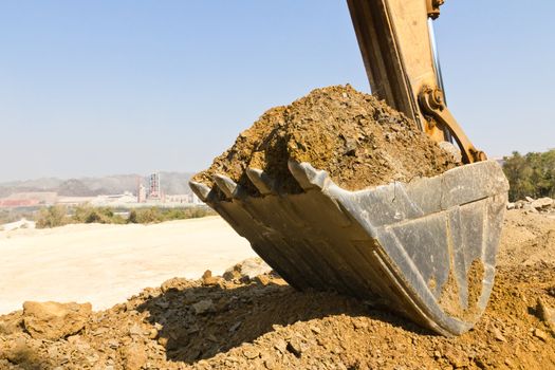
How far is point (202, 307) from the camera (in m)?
4.281
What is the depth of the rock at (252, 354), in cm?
296.2
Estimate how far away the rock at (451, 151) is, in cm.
405.5
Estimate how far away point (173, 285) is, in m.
5.123
